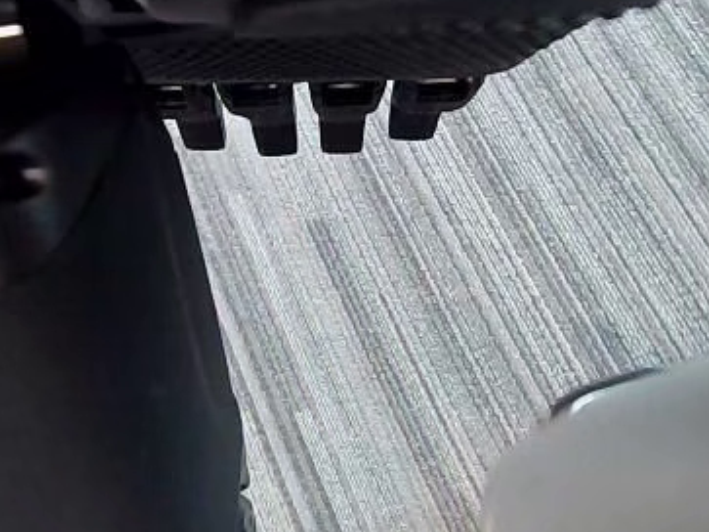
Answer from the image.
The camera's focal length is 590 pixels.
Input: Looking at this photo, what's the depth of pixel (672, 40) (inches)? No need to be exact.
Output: Around 22 in.
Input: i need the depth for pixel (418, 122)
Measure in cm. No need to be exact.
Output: Around 14 cm.
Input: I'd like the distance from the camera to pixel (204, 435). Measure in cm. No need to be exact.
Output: Around 6 cm.
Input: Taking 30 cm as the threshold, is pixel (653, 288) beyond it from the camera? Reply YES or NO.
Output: YES.
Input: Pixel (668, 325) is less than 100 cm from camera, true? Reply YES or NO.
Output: YES.
